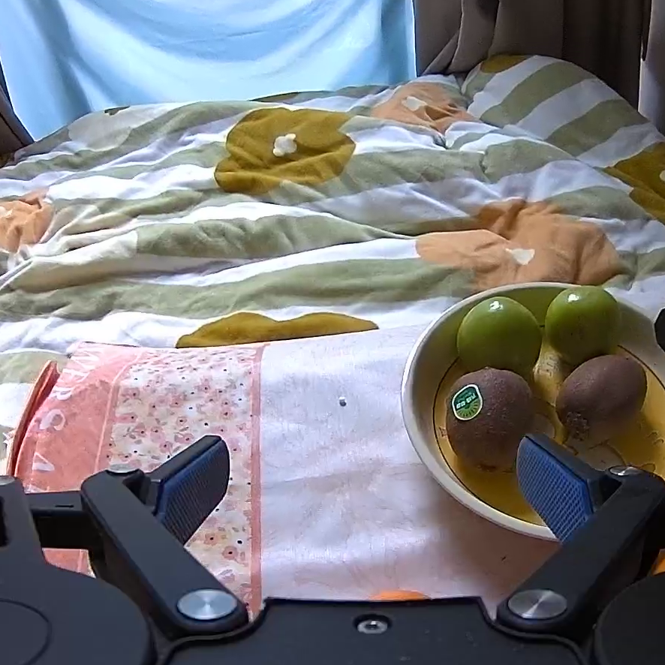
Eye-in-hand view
Would the plain kiwi at pixel (600, 392) have to move rightward in the picture to reach its centre?
Answer: no
In standard image coordinates, is the x value of the stickered kiwi at pixel (491, 414) greater than half the image width?
Answer: yes
